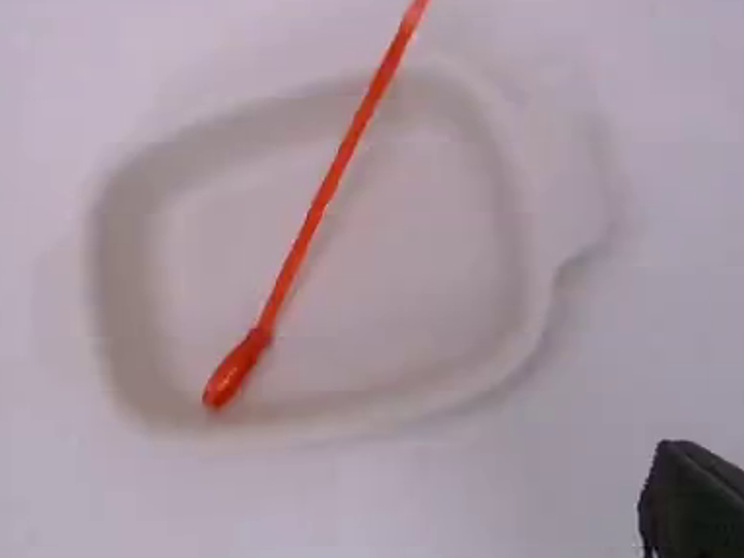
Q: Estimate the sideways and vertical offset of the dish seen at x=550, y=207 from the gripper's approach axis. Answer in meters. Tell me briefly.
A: Shift 0.088 m to the right and 0.049 m down.
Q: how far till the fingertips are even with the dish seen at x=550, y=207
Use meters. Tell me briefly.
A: About 0.187 m, forward only.
